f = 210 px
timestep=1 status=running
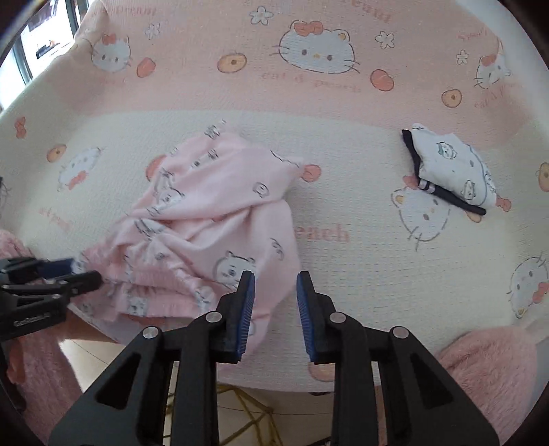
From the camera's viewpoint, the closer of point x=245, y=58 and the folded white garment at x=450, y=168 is the folded white garment at x=450, y=168.
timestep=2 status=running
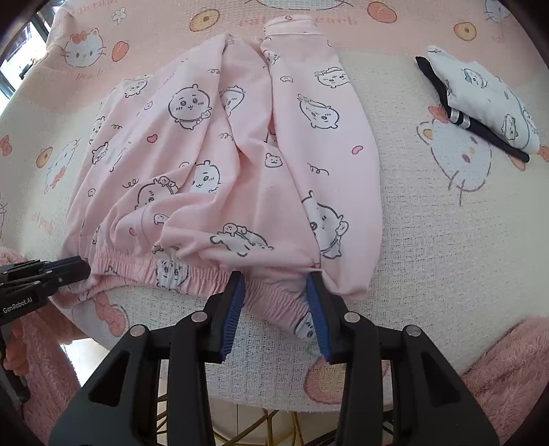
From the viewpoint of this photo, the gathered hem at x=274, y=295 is 12 cm away.
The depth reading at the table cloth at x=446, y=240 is 13 cm.
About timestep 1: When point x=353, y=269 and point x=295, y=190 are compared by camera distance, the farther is point x=295, y=190.
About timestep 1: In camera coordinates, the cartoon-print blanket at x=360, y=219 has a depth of 23 cm.
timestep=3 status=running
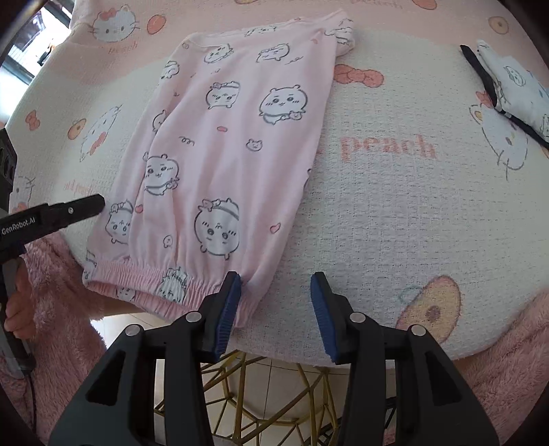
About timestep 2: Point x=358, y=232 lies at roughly 13 cm from the camera.
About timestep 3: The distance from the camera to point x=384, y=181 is 13 cm.
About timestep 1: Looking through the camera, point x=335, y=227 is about 22 cm away.
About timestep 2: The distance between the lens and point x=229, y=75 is 18 cm.
